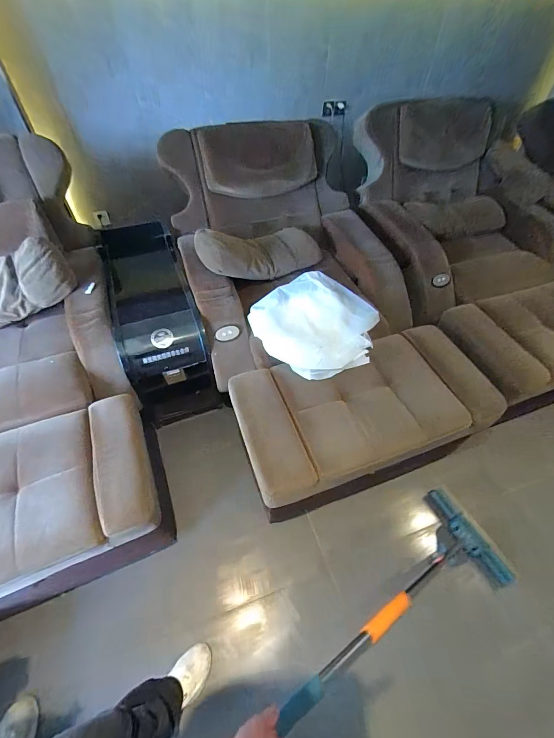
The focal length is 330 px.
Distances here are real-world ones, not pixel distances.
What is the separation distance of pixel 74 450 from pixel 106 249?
104.2cm

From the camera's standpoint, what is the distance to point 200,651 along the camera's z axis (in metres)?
1.06

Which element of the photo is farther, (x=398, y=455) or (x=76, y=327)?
(x=76, y=327)

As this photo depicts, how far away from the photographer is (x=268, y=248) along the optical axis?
1641 mm

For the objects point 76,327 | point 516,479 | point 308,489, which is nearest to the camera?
point 308,489

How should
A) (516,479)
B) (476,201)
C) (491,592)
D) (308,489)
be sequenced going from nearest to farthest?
(308,489)
(491,592)
(516,479)
(476,201)

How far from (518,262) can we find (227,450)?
6.005 ft

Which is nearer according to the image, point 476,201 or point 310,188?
point 310,188

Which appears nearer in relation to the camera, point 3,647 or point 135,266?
point 3,647

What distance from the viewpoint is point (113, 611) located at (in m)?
1.23

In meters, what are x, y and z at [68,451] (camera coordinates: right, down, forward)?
(-0.660, 0.261, 1.031)

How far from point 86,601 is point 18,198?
160.2 cm

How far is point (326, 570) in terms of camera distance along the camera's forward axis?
121.2 cm

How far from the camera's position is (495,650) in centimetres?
124.8

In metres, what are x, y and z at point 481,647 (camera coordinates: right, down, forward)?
(0.800, 1.088, 1.274)

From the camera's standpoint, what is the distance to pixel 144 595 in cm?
127.7

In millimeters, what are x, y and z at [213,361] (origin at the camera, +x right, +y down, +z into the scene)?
(-257, -31, 1328)

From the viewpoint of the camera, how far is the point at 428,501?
4.441 feet

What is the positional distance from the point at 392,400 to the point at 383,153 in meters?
1.49

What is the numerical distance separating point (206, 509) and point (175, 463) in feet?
0.90

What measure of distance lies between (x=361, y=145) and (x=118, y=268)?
1.45 metres

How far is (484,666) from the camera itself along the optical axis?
1226 mm

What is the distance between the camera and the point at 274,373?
125.4 cm
